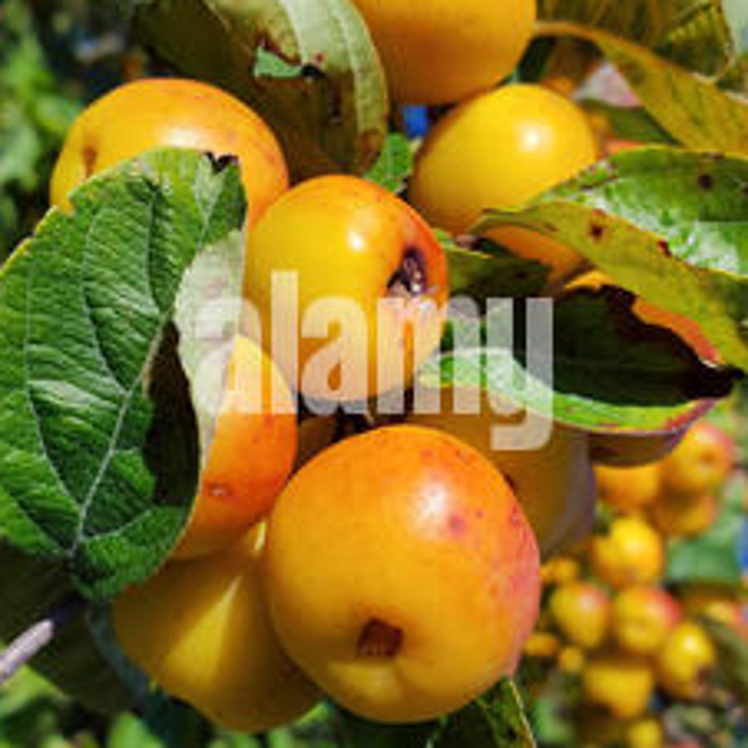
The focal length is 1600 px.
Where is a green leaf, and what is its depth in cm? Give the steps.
Location: (587, 369)
Edge pixels: (435, 355), (729, 382)
Apparent span = sqrt((729 - 435)^2 + (382 - 355)^2) = 295 px
Actual span ≈ 3.5 cm
Depth = focal length * actual span / apparent span = 1600 * 3.5 / 295 = 19.0 cm
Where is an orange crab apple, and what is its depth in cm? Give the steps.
Location: (402, 574)
Edge pixels: (369, 431), (435, 716)
Apparent span = sqrt((435 - 369)^2 + (716 - 431)^2) = 293 px
Actual span ≈ 3.2 cm
Depth = focal length * actual span / apparent span = 1600 * 3.2 / 293 = 17.5 cm
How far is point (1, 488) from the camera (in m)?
0.183
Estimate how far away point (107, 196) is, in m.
0.172
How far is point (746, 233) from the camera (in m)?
0.183
